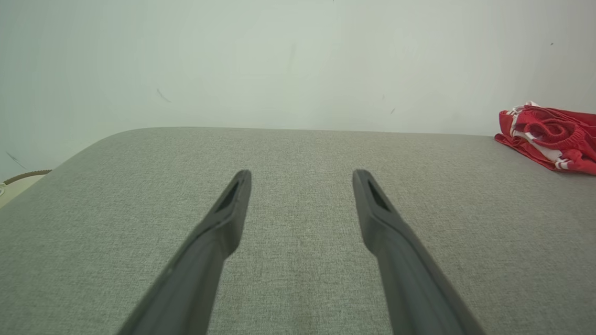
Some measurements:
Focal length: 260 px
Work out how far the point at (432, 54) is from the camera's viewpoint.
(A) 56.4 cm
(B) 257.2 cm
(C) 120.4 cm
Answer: A
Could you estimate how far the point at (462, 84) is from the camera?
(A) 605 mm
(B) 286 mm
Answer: A
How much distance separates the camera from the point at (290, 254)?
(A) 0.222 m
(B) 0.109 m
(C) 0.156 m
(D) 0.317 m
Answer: A
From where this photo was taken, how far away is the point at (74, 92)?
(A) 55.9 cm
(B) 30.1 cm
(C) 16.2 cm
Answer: A
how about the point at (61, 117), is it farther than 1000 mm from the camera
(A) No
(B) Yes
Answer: A
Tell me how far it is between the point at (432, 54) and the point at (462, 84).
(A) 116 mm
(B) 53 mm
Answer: A
